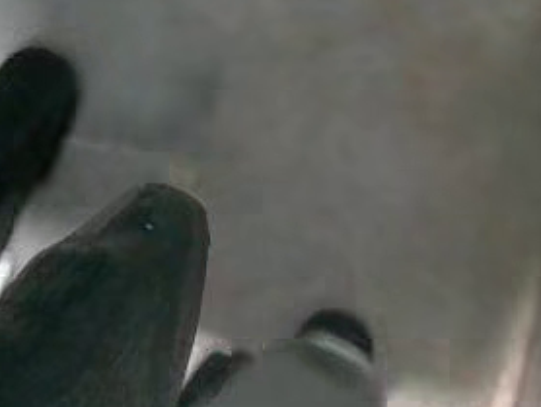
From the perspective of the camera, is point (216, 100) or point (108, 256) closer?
point (108, 256)

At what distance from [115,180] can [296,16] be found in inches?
7.83

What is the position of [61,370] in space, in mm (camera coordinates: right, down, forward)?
(-17, 13, 68)

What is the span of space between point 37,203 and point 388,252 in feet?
0.94

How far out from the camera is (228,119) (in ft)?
2.16

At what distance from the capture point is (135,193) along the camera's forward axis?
10.1 centimetres

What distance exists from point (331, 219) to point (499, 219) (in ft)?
0.45

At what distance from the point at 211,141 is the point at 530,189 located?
0.872ft

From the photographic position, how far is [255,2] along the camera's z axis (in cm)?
65.3

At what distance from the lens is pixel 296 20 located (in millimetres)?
651

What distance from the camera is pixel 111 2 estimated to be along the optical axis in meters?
0.66

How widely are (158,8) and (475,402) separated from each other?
0.41 metres

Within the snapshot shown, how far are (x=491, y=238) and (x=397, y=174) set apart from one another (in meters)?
0.09

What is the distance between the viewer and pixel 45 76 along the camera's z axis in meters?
0.66

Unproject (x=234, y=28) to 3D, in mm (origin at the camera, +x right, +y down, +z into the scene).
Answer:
(-28, -144, 656)

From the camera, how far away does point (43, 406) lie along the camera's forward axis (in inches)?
2.55

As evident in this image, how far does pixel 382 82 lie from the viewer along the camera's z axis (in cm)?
64.6

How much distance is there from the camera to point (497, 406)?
0.64 metres

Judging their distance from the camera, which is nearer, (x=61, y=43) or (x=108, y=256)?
(x=108, y=256)

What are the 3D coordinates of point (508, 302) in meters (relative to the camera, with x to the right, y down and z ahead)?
(0.197, 0.082, 0.639)

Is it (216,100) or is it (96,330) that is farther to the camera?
(216,100)
